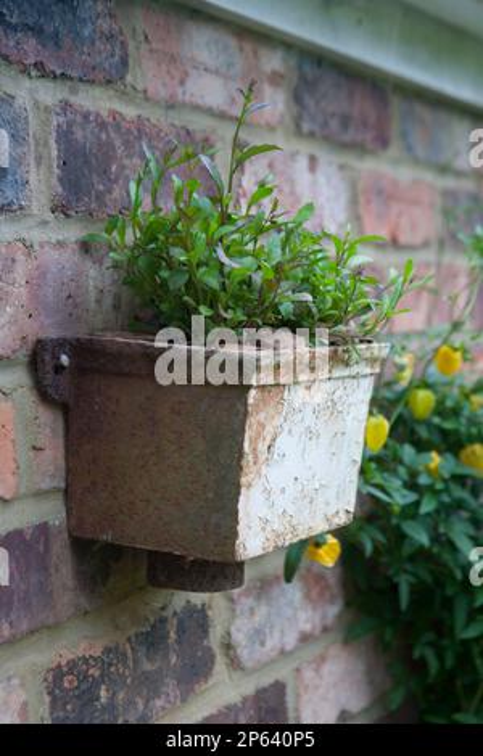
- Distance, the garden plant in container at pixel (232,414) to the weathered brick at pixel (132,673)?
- 23.5 cm
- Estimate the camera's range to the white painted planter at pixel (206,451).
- 104.9 cm
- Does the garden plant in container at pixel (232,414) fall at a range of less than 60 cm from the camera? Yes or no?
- No
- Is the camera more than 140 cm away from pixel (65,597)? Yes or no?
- No
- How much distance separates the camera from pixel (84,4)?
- 110.2 cm
